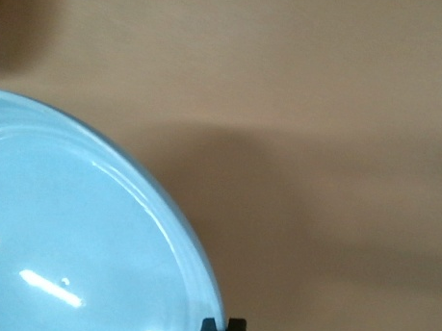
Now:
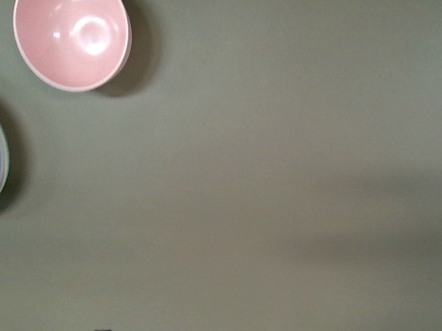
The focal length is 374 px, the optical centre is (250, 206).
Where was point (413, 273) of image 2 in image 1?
out of view
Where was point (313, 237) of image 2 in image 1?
[267, 326]
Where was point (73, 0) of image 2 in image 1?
out of view
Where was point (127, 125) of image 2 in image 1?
out of view
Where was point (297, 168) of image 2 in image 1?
[251, 224]
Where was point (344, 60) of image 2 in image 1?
[350, 53]
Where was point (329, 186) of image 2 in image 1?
[301, 258]
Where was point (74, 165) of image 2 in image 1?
out of view
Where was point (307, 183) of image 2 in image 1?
[266, 248]
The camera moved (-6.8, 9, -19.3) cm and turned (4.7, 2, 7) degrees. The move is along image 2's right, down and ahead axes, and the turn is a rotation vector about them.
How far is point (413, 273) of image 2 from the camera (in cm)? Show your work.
Same point in image 1: out of view, so can't triangulate
Depth ≈ 51.8 cm
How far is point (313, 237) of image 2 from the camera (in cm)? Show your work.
Same point in image 1: (267, 326)
Lens distortion: small
With the camera's turn undone = (267, 326) rotated by (-4.7, -2, -7) degrees = (271, 358)
Parallax in y = 358 - 237 = 121 px
Pixels from centre = 358 - 206 = 152 px
Depth = (focal length · move down - pixels from centre · move ahead) / parallax = (374 · 9 - 152 · (-19.3)) / 121 = (3366 - (-2933.6)) / 121 = 6299.6 / 121 = 52.1 cm
